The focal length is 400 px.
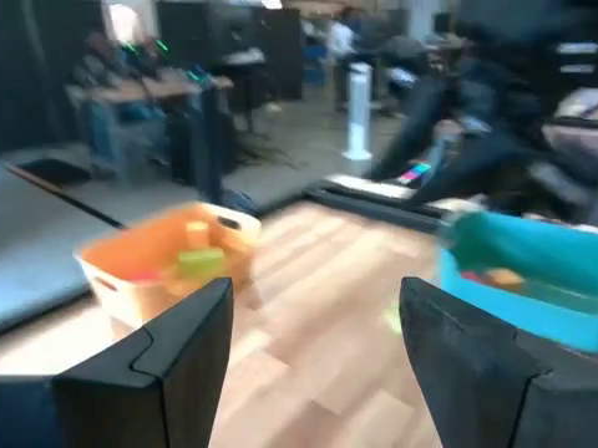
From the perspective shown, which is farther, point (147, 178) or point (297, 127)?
point (297, 127)

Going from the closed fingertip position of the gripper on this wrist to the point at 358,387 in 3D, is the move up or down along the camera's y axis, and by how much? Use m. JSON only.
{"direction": "down", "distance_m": 0.134}

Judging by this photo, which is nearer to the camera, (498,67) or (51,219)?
(498,67)

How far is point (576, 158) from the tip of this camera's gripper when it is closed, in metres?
0.215

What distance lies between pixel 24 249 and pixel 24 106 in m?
1.903

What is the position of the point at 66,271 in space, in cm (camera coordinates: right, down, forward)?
(-133.9, 27.6, 226.3)

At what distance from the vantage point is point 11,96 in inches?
142.00

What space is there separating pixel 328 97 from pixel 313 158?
4.959 ft

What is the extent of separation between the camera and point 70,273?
7.382 ft

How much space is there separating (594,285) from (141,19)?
420.2 centimetres

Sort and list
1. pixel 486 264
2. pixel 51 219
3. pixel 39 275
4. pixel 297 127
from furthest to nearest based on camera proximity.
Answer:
pixel 297 127
pixel 51 219
pixel 39 275
pixel 486 264

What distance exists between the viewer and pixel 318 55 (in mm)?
4935

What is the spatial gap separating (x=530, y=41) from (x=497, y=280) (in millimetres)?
325

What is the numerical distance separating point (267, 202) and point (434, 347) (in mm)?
695

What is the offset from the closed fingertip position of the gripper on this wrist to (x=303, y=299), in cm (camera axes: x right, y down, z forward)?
(-0.1, 7.6, 40.5)

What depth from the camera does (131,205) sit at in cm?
314.4

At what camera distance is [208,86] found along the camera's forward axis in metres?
1.916

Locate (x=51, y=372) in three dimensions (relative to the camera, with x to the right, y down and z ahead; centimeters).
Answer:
(-25.2, 15.2, 39.7)

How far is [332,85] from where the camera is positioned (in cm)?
509.0

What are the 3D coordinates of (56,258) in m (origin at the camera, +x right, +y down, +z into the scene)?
(-1.485, 0.210, 2.403)

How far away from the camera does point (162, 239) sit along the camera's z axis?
0.566m

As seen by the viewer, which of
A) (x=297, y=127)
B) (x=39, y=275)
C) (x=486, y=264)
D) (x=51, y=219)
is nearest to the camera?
(x=486, y=264)

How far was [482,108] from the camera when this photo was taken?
0.277 meters

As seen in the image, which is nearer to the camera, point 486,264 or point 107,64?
point 486,264

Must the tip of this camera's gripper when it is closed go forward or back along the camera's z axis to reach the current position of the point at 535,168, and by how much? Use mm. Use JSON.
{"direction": "forward", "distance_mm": 148}

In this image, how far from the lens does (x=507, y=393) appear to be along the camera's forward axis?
0.066 meters

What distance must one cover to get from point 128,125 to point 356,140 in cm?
213.9
